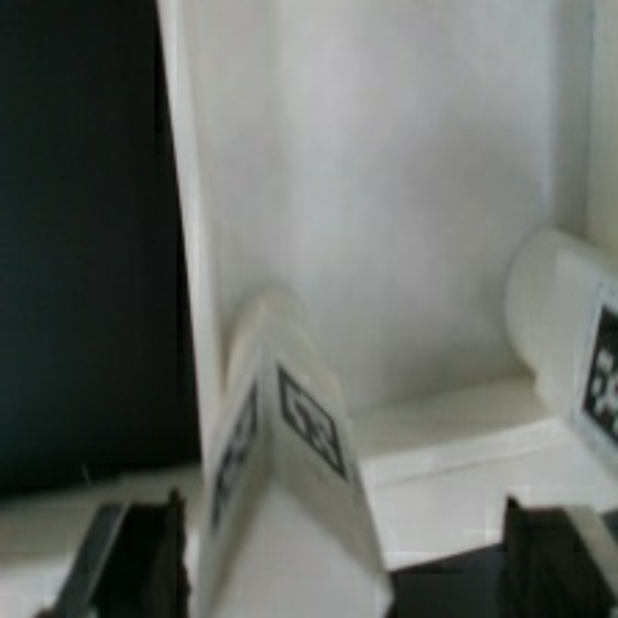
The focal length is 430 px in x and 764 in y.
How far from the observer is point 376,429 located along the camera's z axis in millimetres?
173

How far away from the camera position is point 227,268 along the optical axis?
0.166 meters

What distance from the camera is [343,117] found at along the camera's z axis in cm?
16.3

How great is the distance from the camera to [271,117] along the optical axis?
159mm

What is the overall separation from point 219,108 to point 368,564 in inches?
4.20

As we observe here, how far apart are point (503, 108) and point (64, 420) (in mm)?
183

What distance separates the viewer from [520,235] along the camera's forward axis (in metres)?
0.180

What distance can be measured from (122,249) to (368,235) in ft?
0.304

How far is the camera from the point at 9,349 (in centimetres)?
16.2

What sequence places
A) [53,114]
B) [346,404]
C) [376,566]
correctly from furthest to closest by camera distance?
1. [346,404]
2. [53,114]
3. [376,566]

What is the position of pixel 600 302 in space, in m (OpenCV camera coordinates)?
(0.090, 0.000, 0.138)

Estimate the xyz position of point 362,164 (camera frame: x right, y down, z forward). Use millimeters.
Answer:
(19, -30, 167)

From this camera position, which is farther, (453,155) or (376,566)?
(453,155)

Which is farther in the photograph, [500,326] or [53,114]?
[500,326]

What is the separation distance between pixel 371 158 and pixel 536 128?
67mm

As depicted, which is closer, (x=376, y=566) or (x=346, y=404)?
(x=376, y=566)

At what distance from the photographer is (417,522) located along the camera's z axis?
0.163 meters

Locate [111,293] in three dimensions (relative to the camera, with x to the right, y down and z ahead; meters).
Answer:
(-0.076, -0.002, 0.164)

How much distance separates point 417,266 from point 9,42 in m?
0.154

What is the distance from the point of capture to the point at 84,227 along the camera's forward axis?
159 millimetres

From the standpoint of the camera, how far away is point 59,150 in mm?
154

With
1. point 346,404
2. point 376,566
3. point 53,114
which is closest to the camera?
point 376,566

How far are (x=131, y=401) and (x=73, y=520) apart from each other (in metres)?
0.031
